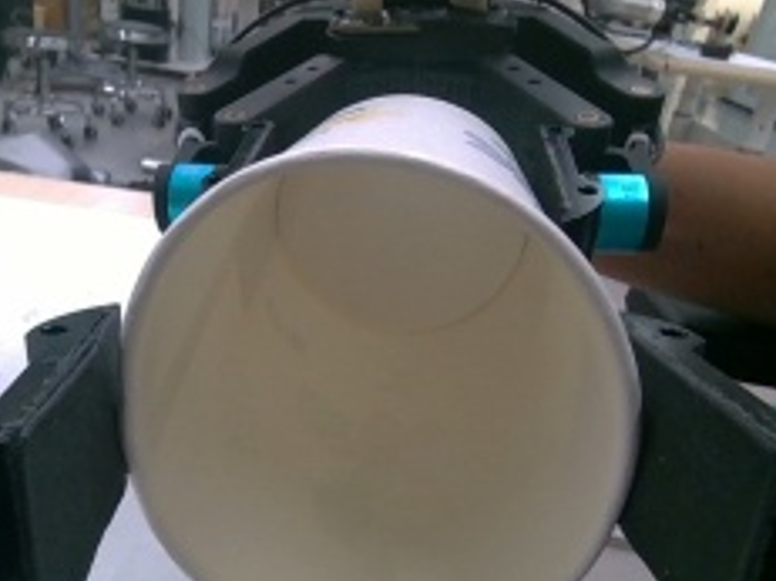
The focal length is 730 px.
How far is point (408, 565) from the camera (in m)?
0.102
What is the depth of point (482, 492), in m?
0.108
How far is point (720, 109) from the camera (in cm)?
349.6
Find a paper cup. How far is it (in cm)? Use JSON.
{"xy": [384, 391], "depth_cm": 13.7}
